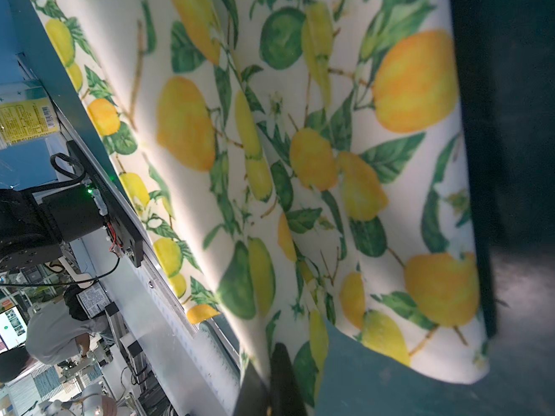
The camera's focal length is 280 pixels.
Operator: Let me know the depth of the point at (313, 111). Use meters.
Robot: 0.100 m
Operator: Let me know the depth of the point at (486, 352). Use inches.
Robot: 3.6 in
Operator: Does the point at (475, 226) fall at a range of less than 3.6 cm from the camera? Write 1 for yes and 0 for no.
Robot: 0
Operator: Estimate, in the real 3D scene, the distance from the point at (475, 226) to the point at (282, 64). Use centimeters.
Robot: 7.8 cm
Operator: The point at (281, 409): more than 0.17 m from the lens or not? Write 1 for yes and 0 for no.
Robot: 0
